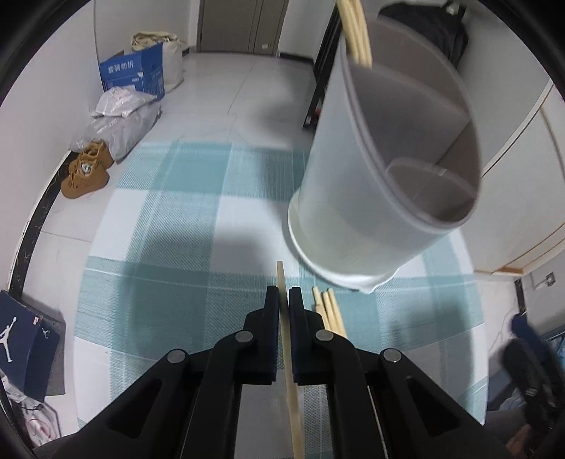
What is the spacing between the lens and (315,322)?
0.09 m

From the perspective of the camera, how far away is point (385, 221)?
93 mm

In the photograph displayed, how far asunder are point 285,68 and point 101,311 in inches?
82.08

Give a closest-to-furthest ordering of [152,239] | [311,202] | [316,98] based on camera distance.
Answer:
[311,202] → [152,239] → [316,98]

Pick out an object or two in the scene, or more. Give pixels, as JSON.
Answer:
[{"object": "single chopstick", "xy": [288, 353]}]

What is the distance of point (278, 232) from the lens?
19.1 cm

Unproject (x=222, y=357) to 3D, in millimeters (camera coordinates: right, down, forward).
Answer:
(-21, 42, 68)

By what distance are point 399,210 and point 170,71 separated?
4.927 ft

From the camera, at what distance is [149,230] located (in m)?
0.17

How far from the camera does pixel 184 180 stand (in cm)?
19.7

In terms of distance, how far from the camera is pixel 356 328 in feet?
0.53

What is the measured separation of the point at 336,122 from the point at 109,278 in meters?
0.20

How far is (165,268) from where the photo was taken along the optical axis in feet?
0.51

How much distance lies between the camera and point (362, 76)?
80 millimetres

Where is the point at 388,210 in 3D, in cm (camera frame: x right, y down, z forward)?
(4.7, -1.3, 8.7)

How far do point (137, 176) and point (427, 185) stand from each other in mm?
253

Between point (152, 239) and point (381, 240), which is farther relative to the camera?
point (152, 239)

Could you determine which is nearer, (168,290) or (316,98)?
(168,290)
